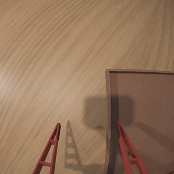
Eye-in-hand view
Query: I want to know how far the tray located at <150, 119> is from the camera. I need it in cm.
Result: 14.2 cm
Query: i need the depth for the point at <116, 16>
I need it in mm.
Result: 173 mm
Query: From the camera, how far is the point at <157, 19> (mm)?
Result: 179 mm
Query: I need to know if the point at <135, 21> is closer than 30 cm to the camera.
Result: yes
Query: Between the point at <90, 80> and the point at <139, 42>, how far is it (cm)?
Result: 12.0 cm
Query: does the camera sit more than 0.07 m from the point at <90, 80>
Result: yes
